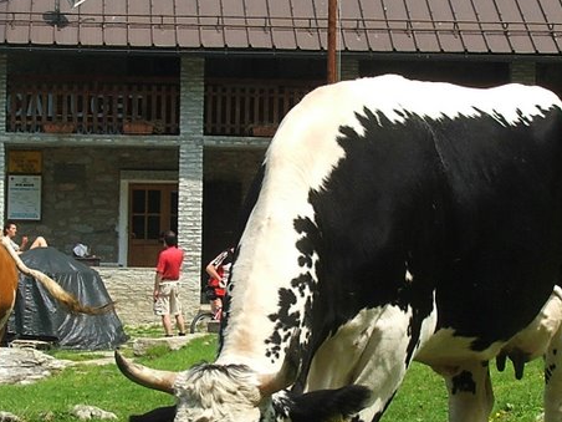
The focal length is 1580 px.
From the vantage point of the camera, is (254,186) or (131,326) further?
(131,326)

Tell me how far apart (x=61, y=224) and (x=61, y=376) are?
44.3 ft

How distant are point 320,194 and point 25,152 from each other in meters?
26.7

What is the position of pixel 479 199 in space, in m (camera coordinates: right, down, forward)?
(0.95, -0.05, 7.56)

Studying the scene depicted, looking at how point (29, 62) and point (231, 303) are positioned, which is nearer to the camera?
point (231, 303)

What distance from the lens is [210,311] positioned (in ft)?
96.6

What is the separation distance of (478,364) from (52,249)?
820 inches

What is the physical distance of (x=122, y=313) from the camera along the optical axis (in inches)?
1219

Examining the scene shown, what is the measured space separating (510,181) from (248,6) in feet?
81.9

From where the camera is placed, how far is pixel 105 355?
2418cm

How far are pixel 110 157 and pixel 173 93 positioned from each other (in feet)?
7.02

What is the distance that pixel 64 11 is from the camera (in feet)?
104

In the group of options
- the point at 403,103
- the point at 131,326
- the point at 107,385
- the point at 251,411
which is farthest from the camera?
the point at 131,326

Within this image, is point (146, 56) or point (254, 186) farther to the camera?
point (146, 56)

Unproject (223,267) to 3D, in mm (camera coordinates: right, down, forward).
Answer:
(-914, 885, 25214)

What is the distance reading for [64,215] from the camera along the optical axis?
33615 mm

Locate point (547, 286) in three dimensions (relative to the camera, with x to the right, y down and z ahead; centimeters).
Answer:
(137, 39, 812)

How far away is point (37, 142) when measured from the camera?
105 feet

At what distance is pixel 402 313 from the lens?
7052mm

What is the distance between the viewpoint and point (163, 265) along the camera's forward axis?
2843cm

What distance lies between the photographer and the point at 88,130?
32705 mm

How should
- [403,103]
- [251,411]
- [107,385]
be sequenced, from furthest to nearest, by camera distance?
[107,385], [403,103], [251,411]

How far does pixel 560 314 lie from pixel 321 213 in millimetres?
2023
